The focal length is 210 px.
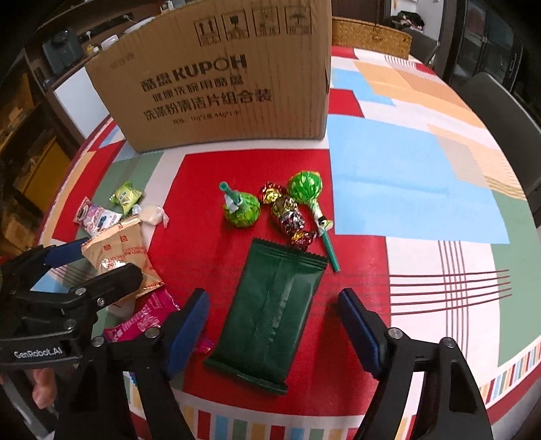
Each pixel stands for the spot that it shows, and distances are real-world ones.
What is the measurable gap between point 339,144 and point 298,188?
0.085m

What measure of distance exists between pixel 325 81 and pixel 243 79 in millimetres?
64

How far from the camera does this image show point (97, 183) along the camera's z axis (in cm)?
21.1

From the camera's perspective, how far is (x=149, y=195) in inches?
7.19

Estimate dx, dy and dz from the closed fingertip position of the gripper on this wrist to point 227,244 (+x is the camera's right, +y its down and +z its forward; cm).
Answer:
(-3.5, -2.8, 2.0)

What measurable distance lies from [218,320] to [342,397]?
9.6cm

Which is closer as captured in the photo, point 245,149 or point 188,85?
point 188,85

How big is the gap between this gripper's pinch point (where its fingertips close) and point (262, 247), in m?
0.029

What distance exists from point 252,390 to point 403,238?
0.491 feet

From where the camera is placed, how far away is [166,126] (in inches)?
7.00

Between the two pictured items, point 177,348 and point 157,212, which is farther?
point 157,212

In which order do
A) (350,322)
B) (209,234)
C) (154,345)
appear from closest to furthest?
(154,345)
(350,322)
(209,234)

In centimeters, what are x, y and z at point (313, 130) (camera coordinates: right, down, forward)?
(3.7, -9.5, 17.4)

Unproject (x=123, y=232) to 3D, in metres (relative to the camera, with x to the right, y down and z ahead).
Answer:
(-0.124, 0.000, 0.140)

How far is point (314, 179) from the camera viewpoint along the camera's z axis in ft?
0.464

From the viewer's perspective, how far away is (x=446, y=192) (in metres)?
0.150

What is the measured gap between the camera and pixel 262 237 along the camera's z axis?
149mm

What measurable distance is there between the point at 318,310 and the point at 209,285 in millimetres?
75

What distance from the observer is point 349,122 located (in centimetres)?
20.0

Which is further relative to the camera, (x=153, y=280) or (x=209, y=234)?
(x=209, y=234)

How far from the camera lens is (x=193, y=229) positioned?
15.8 centimetres

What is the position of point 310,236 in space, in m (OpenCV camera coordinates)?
(0.022, 0.002, 0.127)

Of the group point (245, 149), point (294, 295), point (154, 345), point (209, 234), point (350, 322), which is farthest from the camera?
point (245, 149)

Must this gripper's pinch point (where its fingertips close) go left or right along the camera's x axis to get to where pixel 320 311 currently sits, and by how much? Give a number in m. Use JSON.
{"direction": "right", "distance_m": 0.028}

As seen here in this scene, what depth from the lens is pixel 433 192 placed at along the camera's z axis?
151 millimetres

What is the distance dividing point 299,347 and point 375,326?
0.055 meters

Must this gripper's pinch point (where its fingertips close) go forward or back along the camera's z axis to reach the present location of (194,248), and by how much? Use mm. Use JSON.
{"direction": "forward", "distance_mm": 21}
